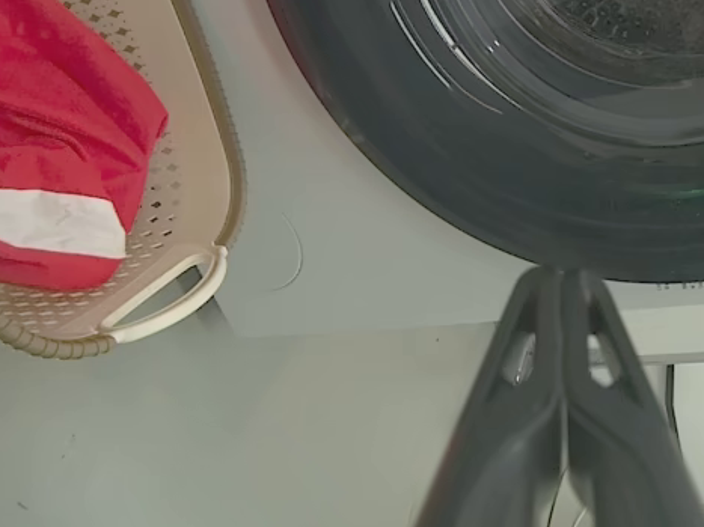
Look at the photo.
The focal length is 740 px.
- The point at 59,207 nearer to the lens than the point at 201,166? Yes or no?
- Yes.
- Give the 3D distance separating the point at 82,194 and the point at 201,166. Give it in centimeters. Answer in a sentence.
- It's about 8.3cm.
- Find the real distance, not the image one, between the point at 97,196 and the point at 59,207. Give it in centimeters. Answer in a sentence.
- I'd say 2.4cm.
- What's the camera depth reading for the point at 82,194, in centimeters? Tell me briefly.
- About 46.3cm.
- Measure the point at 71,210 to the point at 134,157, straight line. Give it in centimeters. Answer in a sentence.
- It comes to 4.9cm.
